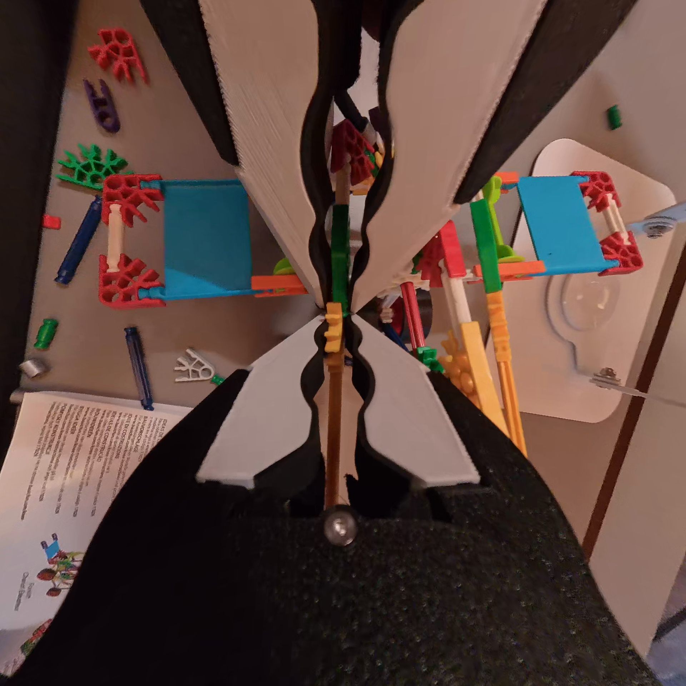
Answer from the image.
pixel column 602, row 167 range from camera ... 243 mm
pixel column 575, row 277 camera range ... 242 mm
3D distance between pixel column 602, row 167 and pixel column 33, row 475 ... 461 mm
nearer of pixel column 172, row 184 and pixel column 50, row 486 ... pixel column 172, row 184
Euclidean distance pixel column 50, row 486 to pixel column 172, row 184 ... 184 mm
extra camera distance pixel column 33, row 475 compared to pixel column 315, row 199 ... 81 mm
